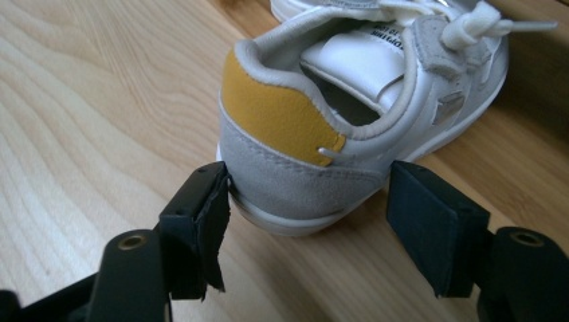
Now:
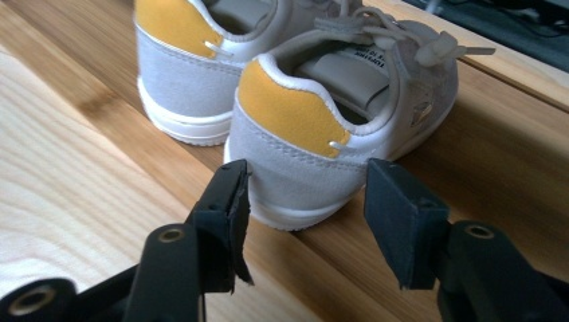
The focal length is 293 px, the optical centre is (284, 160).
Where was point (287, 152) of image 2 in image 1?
moved
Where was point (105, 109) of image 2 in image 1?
[237, 5]
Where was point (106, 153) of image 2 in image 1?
[235, 38]
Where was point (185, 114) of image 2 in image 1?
[307, 4]
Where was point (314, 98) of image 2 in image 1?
moved
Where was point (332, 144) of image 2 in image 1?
moved
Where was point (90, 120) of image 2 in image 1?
[225, 13]
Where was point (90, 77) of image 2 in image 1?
out of view
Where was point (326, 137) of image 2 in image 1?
moved
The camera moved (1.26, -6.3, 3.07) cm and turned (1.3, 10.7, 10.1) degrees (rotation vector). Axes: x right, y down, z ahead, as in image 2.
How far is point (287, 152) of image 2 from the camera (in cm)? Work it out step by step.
In image 1: it moved, so can't triangulate
Depth by eye: about 10.6 cm
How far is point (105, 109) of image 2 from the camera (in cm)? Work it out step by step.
In image 1: (237, 5)
Lens distortion: small
Corrected for the turn = (237, 5) rotated by (-1.3, -10.7, -10.1) degrees = (152, 21)
Disparity in y = 21 - 109 = -88 px
Pixels from centre = 21 - 160 = -139 px
Depth = (focal length * move down - pixels from centre * move ahead) / disparity = (293 * (-6.3) - (-139) * 3.07) / (-88) = (-1845.9 - (-426.73)) / (-88) = -1419.17 / (-88) = 16.1 cm
